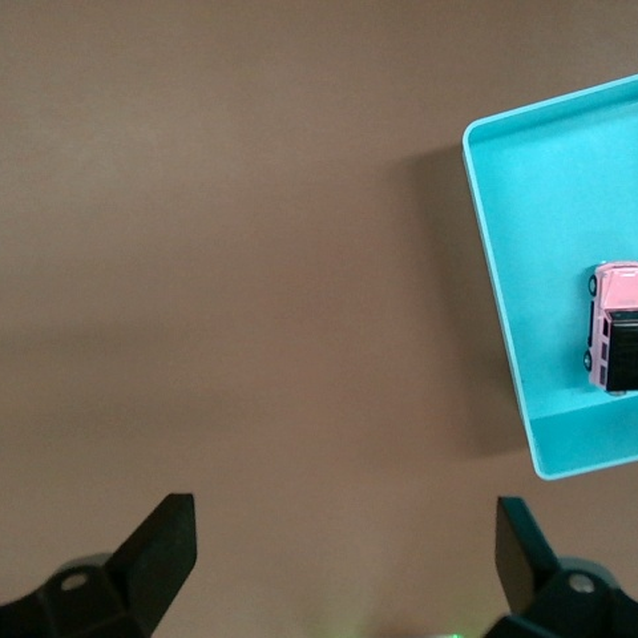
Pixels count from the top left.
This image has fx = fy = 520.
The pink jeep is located 15.7 inches from the end effector's fingertips.
